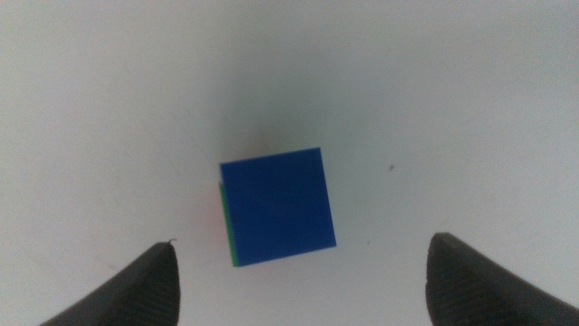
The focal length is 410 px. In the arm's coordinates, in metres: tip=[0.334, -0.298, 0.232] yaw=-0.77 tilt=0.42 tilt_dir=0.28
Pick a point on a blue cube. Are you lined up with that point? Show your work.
Blue cube: at (278, 206)
Spot straight below the gripper: (269, 234)
Error right in the picture: about 0.004 m
Error up in the picture: about 0.013 m
Picture right, in the arm's axes = (cos(yaw), sin(yaw)) = (cos(-0.77), sin(-0.77)) = (0.718, -0.696)
Picture up, in the arm's axes = (-sin(yaw), cos(yaw)) = (0.696, 0.718)
Move = error right * picture right + error up * picture up = 0.004 * (0.718, -0.696) + 0.013 * (0.696, 0.718) = (0.012, 0.007) m
Target = tip + move = (0.334, -0.298) + (0.012, 0.007) = (0.346, -0.291) m
Length of the move = sqrt(0.012^2 + 0.007^2) = 0.014 m
Lined up (within 0.02 m)? 0.014 < 0.02, so yes
